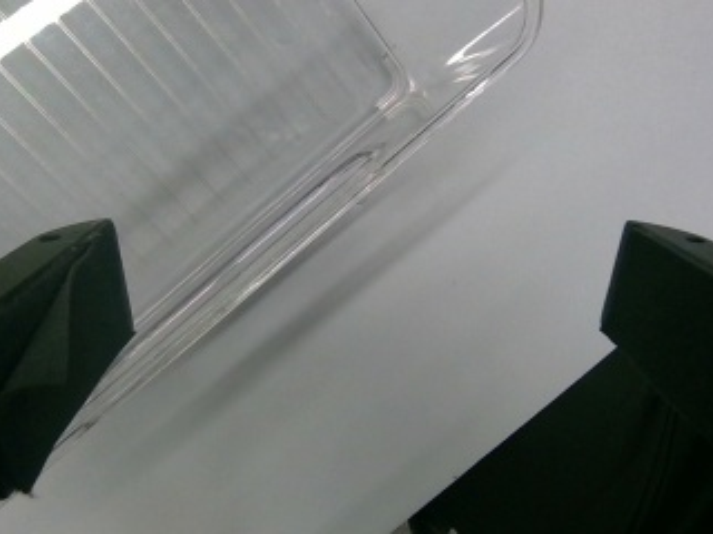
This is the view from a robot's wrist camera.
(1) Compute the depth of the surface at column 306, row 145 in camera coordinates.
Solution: 154 millimeters
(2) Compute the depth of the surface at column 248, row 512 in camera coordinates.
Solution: 176 millimeters
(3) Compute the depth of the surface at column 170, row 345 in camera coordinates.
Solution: 158 millimeters
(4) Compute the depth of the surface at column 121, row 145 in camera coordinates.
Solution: 143 millimeters
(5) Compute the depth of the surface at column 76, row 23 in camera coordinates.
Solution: 134 millimeters
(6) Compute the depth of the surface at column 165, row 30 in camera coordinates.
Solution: 139 millimeters
